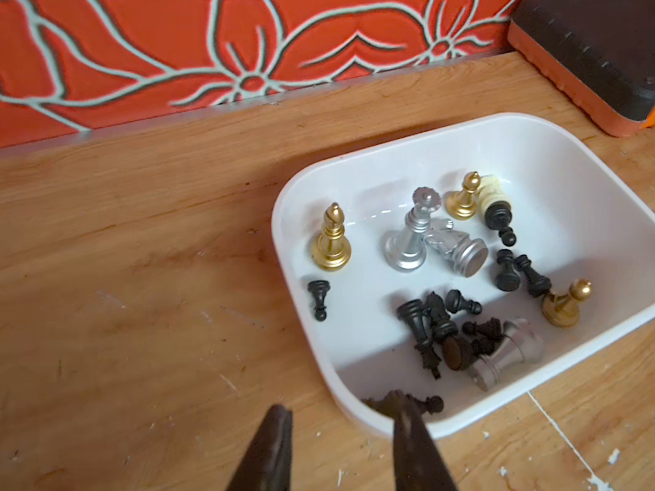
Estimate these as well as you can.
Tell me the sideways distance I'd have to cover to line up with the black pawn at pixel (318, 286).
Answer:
Looks like 0.6 inches to the left.
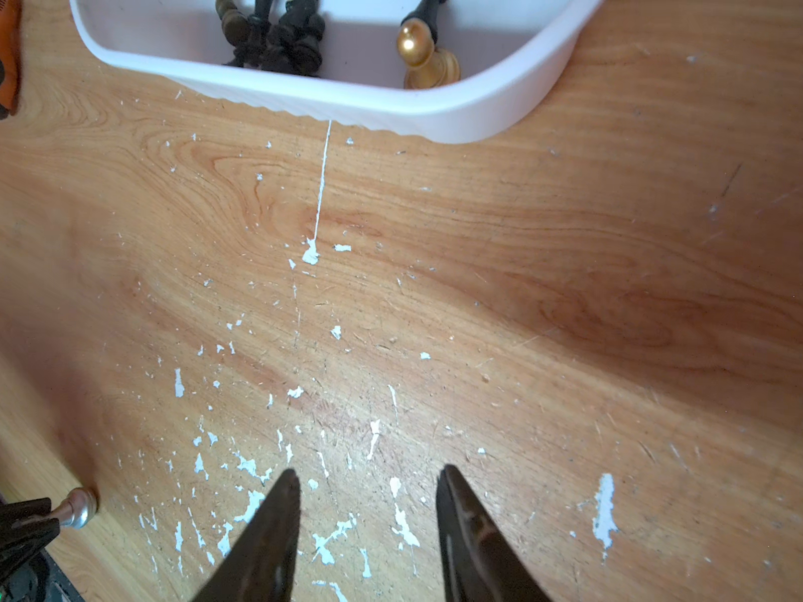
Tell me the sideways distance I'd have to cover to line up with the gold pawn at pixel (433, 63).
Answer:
Looks like 1.0 inches to the right.
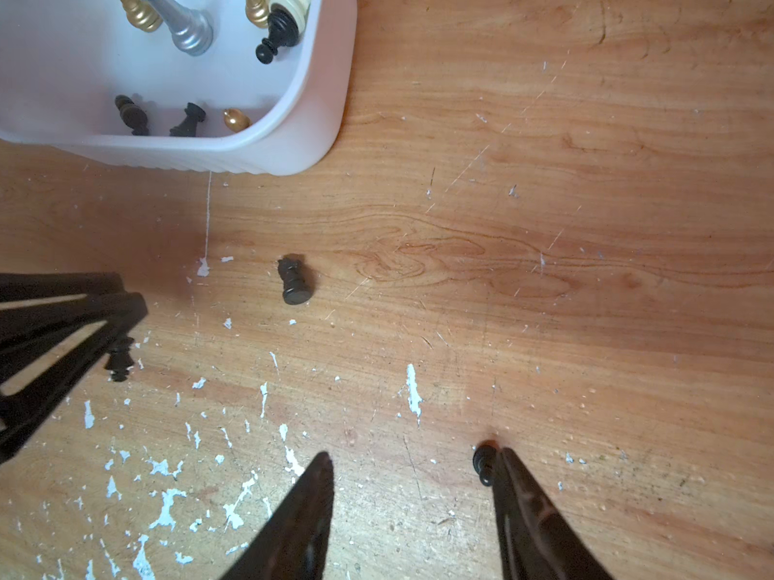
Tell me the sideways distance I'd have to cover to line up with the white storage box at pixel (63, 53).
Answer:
Looks like 10.8 inches to the left.
